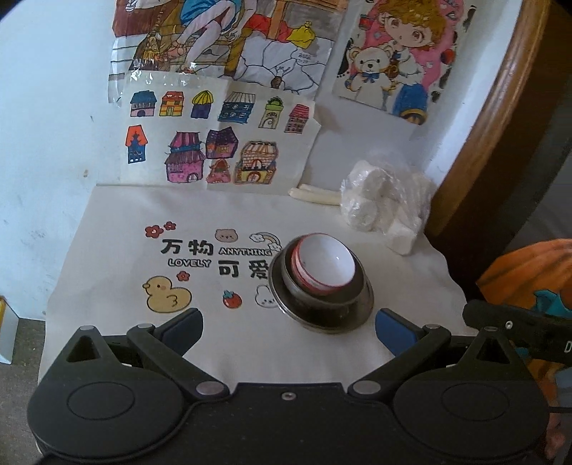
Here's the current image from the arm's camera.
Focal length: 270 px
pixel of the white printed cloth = column 124, row 250
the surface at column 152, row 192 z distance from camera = 48.5 cm.
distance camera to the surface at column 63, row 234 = 50.2 cm.
